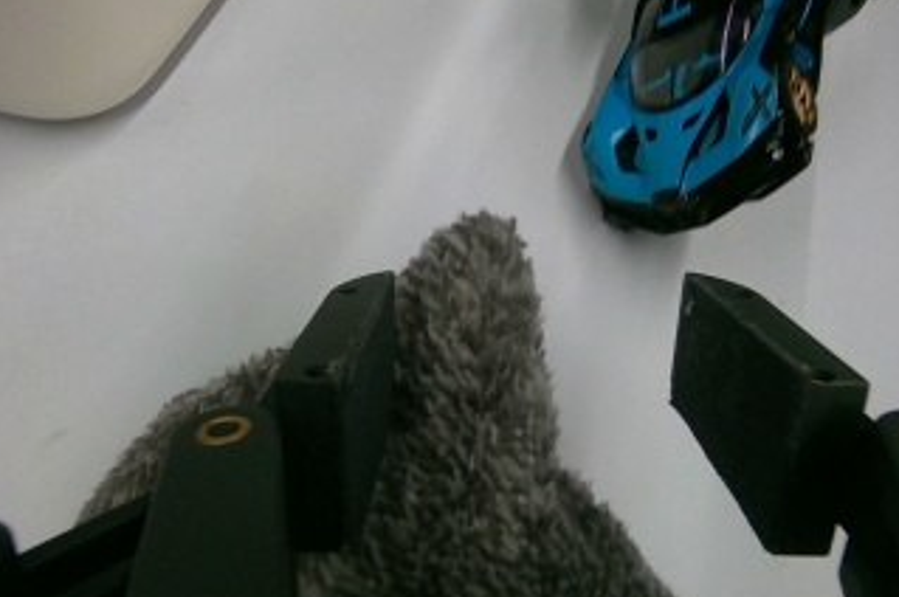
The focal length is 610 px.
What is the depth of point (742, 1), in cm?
17.7
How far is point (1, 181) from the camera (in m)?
0.190
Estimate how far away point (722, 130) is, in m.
0.172
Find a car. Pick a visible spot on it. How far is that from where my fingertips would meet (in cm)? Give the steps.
Where the fingertips would meet: at (537, 319), depth: about 11.4 cm
Car: at (703, 128), depth: about 17.6 cm
Ahead = object depth - fingertip depth = 17.6 - 11.4 = 6.2 cm
Right of the fingertips: about 5.3 cm
Down from the fingertips: about -5.1 cm
Total distance = sqrt(ahead^2 + right^2 + down^2) = sqrt(6.2^2 + 5.3^2 + (-5.1)^2) = 9.6 cm
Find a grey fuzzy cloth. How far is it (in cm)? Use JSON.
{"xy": [494, 539], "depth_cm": 12.4}
